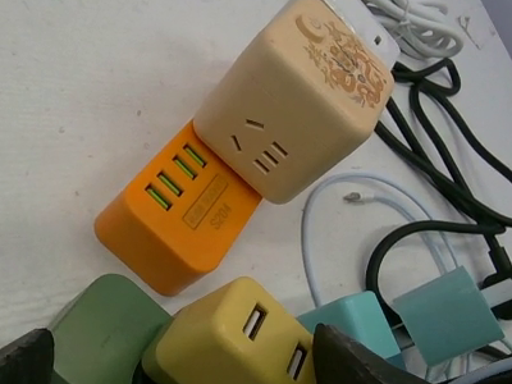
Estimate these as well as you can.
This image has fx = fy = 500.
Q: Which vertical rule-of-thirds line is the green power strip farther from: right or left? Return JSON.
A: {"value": "right"}
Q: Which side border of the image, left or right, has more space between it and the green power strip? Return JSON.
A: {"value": "right"}
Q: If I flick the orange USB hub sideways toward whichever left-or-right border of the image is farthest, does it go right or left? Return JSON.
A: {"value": "right"}
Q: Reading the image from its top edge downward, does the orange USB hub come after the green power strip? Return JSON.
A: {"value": "no"}
